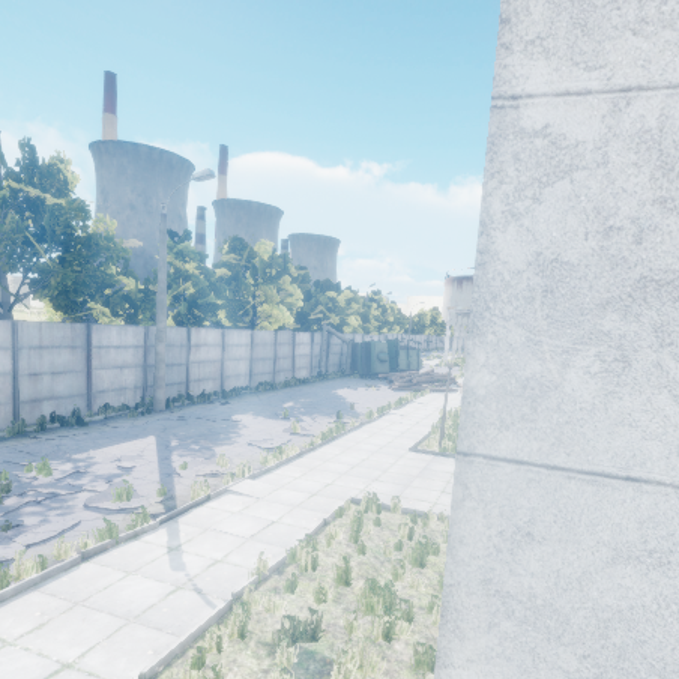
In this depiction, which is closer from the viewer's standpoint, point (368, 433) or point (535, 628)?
point (535, 628)

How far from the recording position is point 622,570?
5.42 feet

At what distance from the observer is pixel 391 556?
898 centimetres

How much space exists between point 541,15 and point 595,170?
0.59 metres

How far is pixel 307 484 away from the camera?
1311 cm

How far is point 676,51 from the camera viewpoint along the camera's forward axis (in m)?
1.64

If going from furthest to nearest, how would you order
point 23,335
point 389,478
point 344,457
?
point 23,335, point 344,457, point 389,478

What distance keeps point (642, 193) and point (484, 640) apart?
6.02ft

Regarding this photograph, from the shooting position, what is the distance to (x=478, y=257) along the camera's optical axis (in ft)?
6.17

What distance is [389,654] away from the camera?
6.17m

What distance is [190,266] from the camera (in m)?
28.5

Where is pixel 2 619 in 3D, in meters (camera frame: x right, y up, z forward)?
(-4.69, -3.95, 6.76)

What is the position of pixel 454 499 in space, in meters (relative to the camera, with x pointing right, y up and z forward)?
(0.48, -0.67, 1.90)

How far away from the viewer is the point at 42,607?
7.07 meters

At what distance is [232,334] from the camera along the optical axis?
1140 inches

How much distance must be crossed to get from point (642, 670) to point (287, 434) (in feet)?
58.4

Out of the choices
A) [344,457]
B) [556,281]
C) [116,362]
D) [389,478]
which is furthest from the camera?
[116,362]

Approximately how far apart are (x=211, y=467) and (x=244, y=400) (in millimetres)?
12468

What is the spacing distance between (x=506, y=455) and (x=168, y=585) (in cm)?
776

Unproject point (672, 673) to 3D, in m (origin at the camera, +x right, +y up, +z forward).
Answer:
(1.24, -1.25, 1.58)

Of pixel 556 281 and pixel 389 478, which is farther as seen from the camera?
pixel 389 478

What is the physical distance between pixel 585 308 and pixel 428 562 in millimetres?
8441

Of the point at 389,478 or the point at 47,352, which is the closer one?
the point at 389,478
